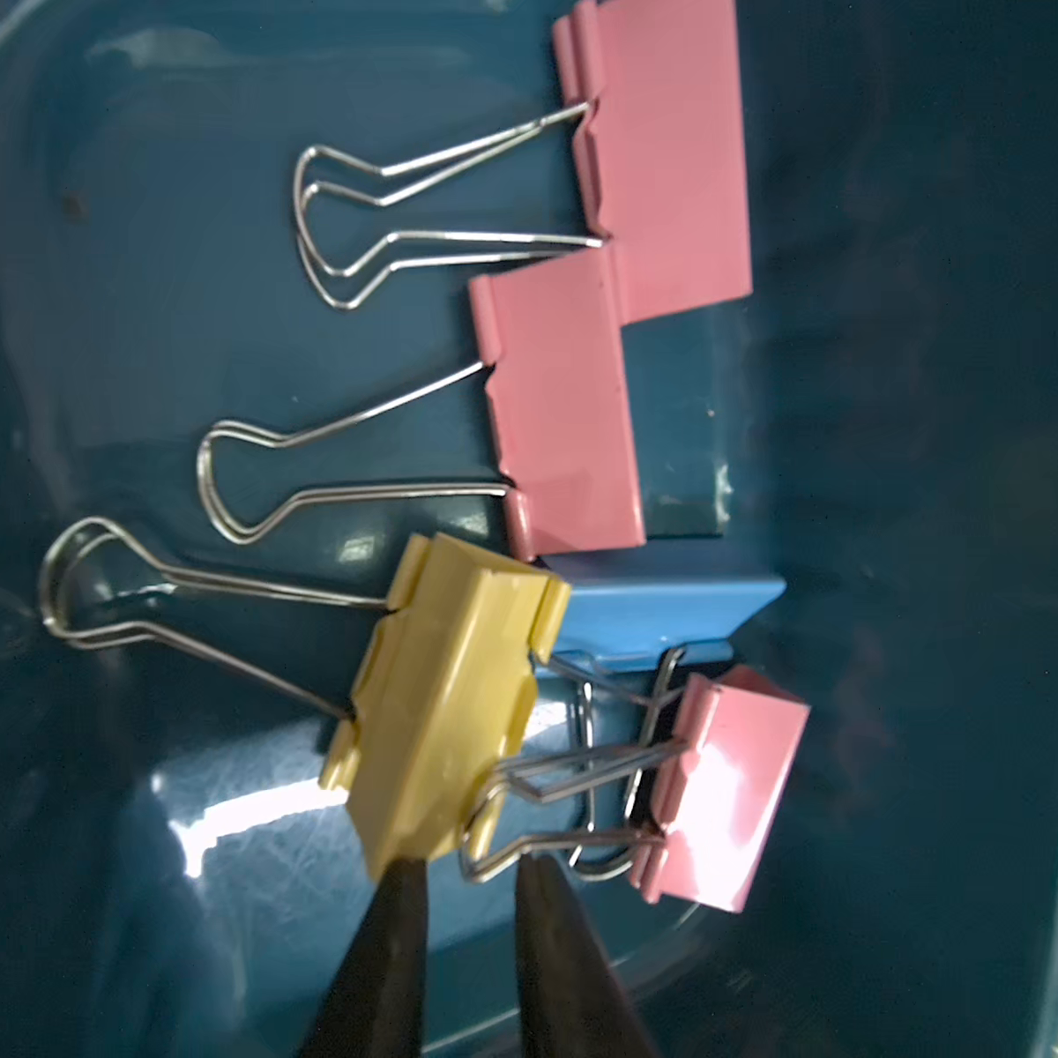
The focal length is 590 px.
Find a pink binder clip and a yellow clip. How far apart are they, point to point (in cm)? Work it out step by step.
Pink binder clip: pixel (724, 762), depth ≈ 12.9 cm
Yellow clip: pixel (447, 689), depth ≈ 9.5 cm
Difference in the image plane ≈ 6.3 cm
Depth difference = 12.9 − 9.5 = 3.4 cm
Straight-line distance = √(difference in the image plane² + depth difference²) = √(6.3² + 3.4²) = 7.2 cm
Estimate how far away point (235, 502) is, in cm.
10.3
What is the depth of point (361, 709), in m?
0.109
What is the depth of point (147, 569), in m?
0.101
